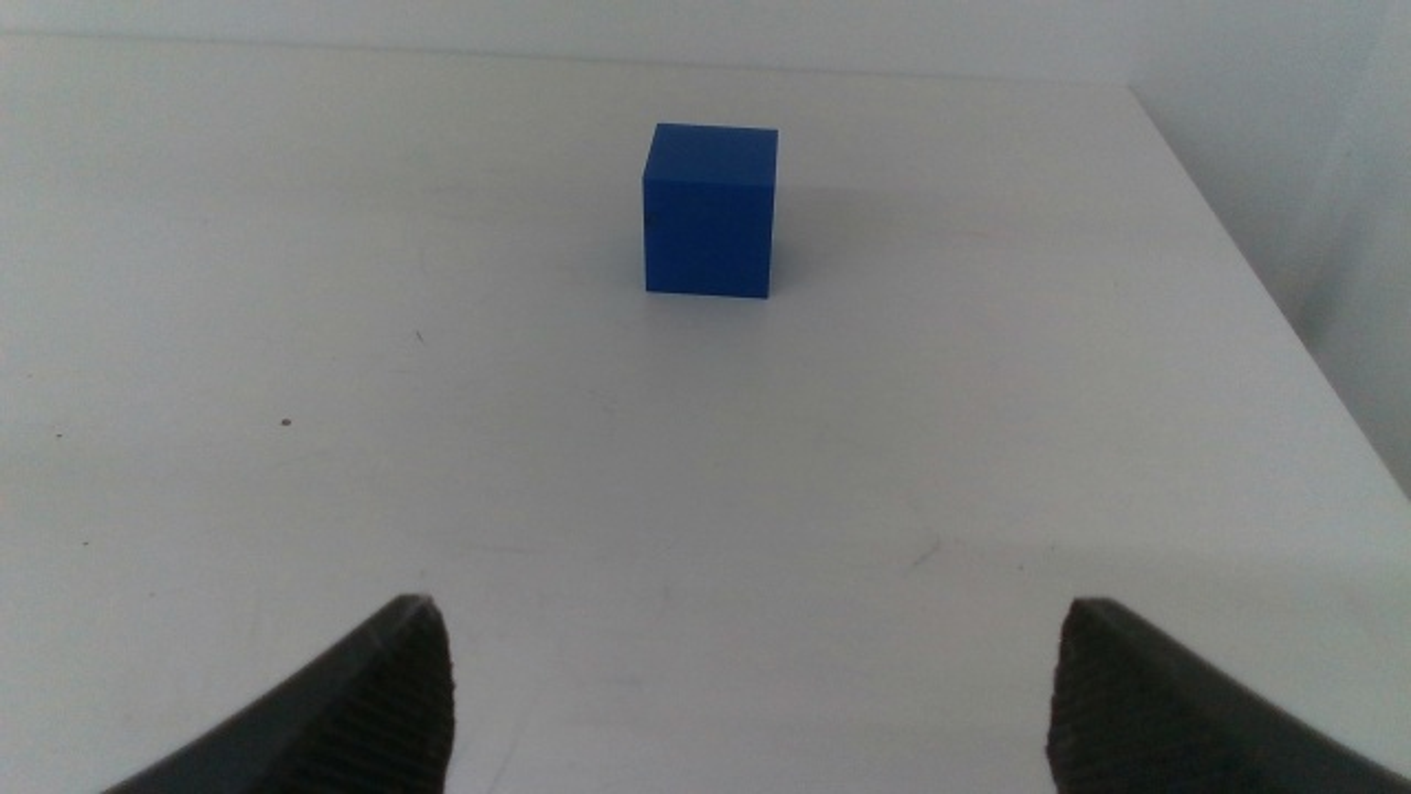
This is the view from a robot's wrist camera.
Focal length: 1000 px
how long the blue cube in real life
Report lengths in cm.
7.2 centimetres
Width of the blue cube greater than 8 centimetres? (yes/no)
no
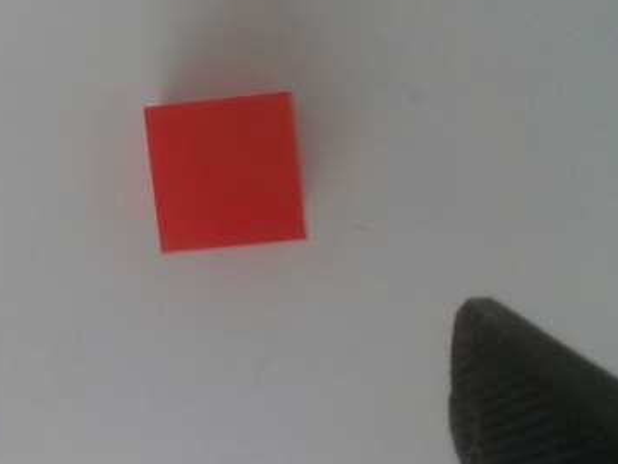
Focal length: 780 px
Width of the red cube greater than 2 centimetres? (yes/no)
yes
